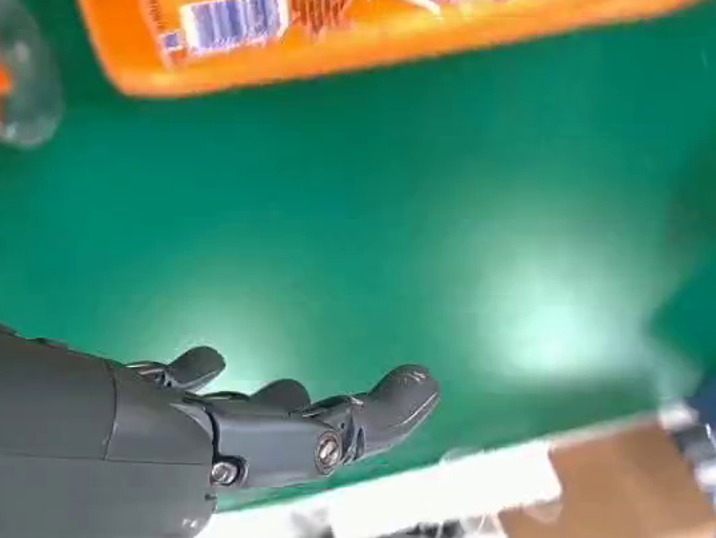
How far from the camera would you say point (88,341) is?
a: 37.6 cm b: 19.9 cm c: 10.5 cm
a
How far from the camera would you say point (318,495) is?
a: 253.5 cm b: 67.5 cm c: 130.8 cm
b
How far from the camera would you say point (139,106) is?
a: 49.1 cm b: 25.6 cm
b
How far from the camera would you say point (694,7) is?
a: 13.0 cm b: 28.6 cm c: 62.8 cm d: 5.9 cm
b
